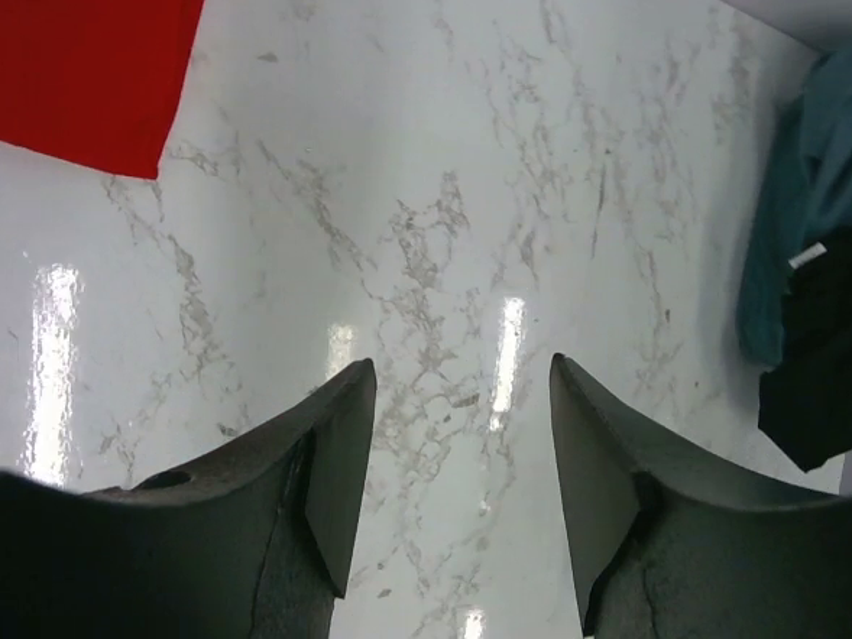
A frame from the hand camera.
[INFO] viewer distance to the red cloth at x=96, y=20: 12.2 inches
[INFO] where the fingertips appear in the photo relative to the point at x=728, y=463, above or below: above
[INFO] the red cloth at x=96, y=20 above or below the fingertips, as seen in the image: above
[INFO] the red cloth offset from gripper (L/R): 7.9 inches to the left
